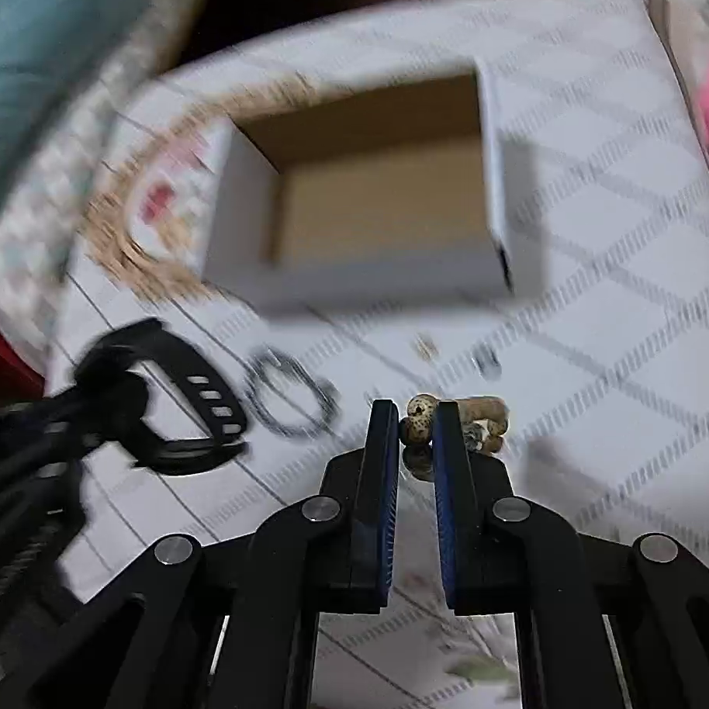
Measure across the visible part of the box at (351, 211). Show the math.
True span: about 13.8 cm
Edge pixels: (344, 95), (358, 305)
Span in pixels = sqrt((358 - 344)^2 + (305 - 95)^2) = 210 px
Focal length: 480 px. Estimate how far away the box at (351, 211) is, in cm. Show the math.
Depth = focal length * true span / span in pixels = 480 * 13.8 / 210 = 31.5 cm
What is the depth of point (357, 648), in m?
0.230
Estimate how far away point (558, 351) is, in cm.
26.1
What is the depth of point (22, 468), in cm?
8.0
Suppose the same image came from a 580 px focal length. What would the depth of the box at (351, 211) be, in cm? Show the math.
Depth = focal length * true span / span in pixels = 580 * 13.8 / 210 = 38.1 cm
